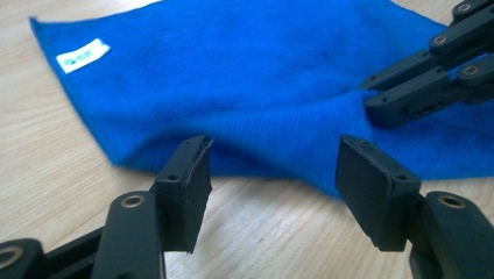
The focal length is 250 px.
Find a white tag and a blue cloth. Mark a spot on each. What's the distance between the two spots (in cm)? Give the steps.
White tag: pixel (72, 61), depth ≈ 18.8 cm
Blue cloth: pixel (242, 71), depth ≈ 18.9 cm
Difference across the image ≈ 12.8 cm
Depth difference = 18.9 − 18.8 = 0.1 cm
Distance = √(difference across the image² + depth difference²) = √(12.8² + 0.1²) = 12.8 cm
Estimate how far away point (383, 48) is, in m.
0.214
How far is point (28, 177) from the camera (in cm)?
13.8
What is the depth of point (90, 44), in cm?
19.9
